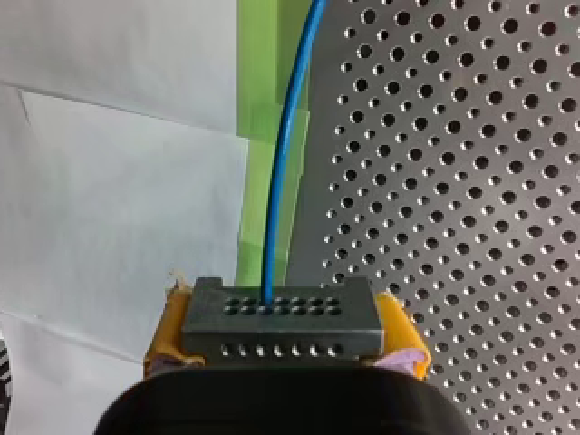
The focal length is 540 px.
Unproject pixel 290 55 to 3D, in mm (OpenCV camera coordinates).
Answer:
(0, -105, 357)

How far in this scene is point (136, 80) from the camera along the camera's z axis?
15.67 inches

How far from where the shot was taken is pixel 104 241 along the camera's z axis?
1.548 feet

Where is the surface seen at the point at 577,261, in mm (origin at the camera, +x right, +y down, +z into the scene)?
(183, 28, 354)

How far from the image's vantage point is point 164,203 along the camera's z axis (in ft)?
1.418

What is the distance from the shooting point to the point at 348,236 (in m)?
0.392

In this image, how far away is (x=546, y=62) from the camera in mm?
319

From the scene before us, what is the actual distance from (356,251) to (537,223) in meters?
0.119

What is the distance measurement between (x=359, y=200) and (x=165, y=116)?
0.154 meters

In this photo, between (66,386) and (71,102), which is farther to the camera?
(66,386)

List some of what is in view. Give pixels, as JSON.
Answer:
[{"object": "grey connector", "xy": [283, 318]}]

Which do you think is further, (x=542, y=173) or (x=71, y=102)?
(x=71, y=102)

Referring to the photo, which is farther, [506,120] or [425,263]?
[425,263]

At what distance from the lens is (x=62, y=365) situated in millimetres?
561

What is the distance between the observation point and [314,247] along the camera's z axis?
1.323 ft

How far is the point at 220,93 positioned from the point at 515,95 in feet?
0.620

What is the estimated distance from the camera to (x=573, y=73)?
1.051 ft

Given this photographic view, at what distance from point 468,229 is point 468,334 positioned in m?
0.082
